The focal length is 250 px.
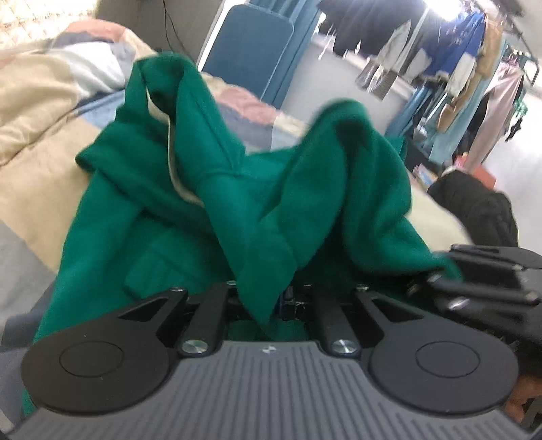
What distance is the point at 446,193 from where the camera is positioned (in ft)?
2.577

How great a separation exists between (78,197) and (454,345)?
0.334 metres

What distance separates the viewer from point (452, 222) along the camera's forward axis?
56.2 cm

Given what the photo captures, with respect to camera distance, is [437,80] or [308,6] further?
[308,6]

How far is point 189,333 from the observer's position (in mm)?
69

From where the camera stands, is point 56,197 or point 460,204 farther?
point 460,204

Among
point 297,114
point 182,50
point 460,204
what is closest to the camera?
point 460,204

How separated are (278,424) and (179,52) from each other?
58.63 inches

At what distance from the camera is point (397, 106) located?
2.166m

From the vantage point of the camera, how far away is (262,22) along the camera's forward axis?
1.049 m

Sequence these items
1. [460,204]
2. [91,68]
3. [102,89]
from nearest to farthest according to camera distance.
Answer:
[91,68] → [102,89] → [460,204]

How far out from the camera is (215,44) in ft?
3.632

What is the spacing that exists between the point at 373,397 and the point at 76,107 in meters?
0.513

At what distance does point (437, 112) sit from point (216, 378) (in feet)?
6.477

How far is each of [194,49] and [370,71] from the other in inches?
54.73

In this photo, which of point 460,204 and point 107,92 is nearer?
point 107,92

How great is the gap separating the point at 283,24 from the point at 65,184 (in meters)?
1.307

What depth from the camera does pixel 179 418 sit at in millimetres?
39

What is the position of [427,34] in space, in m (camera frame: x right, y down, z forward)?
(1.102, -1.283, 1.190)

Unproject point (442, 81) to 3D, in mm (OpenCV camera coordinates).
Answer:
(1022, -807, 1109)

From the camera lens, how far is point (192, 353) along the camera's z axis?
0.198 ft

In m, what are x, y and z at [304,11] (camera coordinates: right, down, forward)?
(0.267, -1.656, 1.563)

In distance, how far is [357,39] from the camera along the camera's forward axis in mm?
1083
